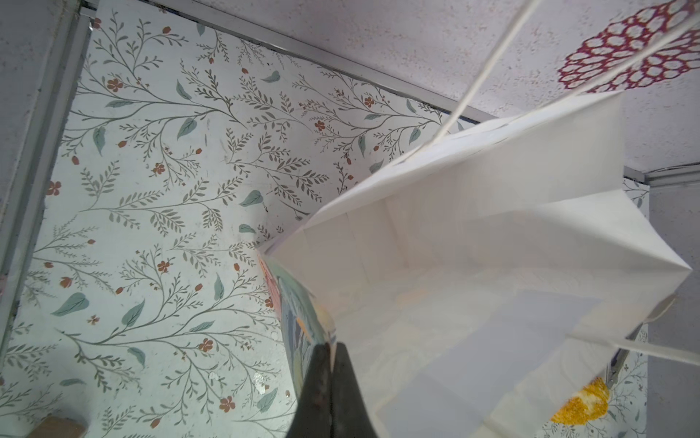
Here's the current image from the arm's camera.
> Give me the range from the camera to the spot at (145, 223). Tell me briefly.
Depth: 30.1 cm.
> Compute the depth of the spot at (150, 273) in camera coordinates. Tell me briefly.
Depth: 29.9 cm.
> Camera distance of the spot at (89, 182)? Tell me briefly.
Its depth is about 28.8 cm.
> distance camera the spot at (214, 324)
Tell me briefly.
Roughly 31.5 cm from the viewpoint.
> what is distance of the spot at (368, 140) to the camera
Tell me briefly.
About 39.0 cm from the camera.
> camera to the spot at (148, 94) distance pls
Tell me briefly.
Roughly 31.0 cm.
